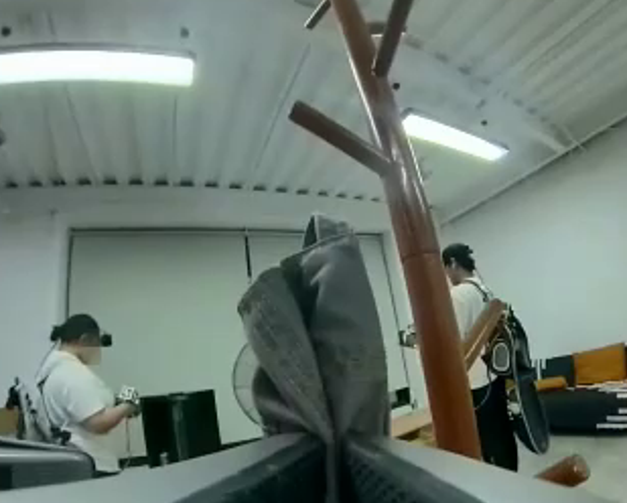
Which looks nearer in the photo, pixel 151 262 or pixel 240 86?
pixel 240 86

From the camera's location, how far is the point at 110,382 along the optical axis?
3.181 m

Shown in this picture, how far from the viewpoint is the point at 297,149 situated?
11.588 ft

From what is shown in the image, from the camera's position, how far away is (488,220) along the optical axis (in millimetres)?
4763

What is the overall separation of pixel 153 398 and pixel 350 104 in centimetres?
328.6

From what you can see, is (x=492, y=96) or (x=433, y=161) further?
(x=433, y=161)

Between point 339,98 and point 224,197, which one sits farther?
point 224,197

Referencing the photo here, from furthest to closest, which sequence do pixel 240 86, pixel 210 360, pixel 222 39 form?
1. pixel 210 360
2. pixel 240 86
3. pixel 222 39

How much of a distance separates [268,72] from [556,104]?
3.343 metres

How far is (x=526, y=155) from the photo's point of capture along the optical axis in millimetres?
3958

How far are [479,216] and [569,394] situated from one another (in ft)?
10.380

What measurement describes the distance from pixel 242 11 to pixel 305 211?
2.938 metres

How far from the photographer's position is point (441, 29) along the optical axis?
2.134 m

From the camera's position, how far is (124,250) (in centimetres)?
371.4

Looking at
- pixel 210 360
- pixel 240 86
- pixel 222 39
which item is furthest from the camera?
pixel 210 360

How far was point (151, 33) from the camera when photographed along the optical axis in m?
1.882

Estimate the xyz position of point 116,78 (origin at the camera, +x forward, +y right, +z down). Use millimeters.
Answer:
(1720, -1297, -1158)

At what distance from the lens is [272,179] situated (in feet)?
13.364

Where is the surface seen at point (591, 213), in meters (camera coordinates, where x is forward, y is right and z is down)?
(3.194, 3.668, -0.570)

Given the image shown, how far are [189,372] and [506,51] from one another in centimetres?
496.1

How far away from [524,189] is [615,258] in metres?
1.709

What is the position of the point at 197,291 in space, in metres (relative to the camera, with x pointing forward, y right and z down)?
(3.950, -1.548, 0.514)

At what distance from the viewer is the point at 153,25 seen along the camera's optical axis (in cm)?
182.7
